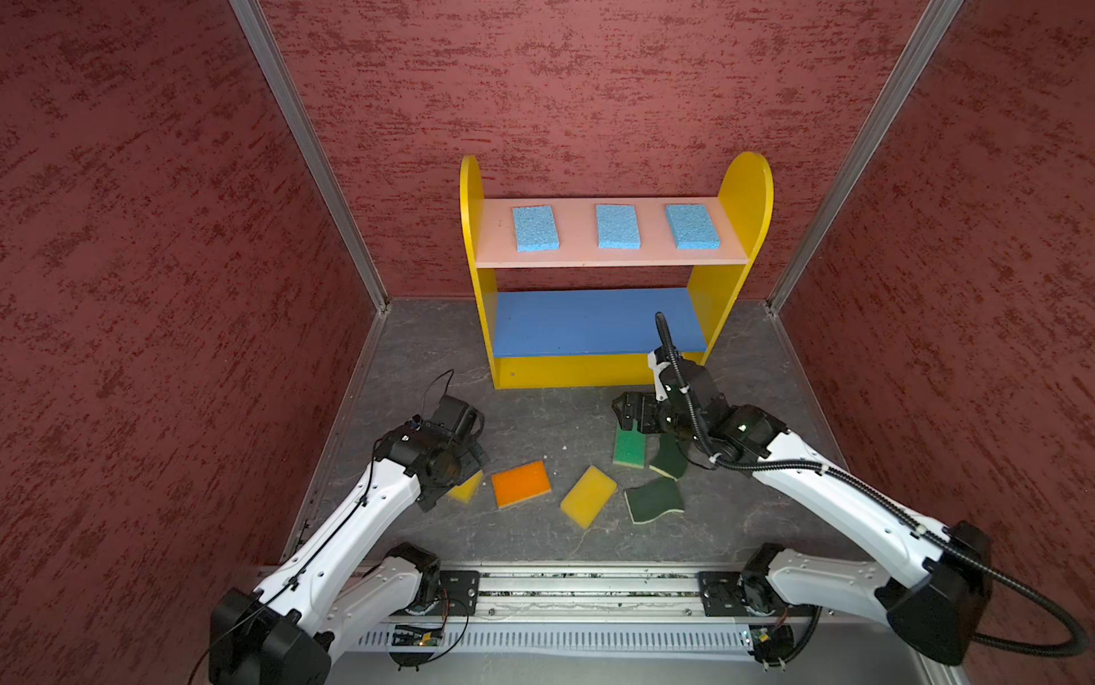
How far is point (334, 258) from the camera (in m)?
1.034
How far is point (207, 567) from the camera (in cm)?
66.6
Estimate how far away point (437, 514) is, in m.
0.854
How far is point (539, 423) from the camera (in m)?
0.989
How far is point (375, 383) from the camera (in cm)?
106.6
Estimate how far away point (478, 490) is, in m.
0.884
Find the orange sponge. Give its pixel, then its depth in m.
(512, 486), 0.875 m
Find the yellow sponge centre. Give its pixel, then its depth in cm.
(585, 503), 85.5 cm
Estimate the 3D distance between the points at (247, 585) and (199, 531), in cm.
18.1
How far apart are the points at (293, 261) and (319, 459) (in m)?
0.461
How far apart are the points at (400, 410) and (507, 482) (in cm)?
33.4
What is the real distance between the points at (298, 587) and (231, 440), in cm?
42.6
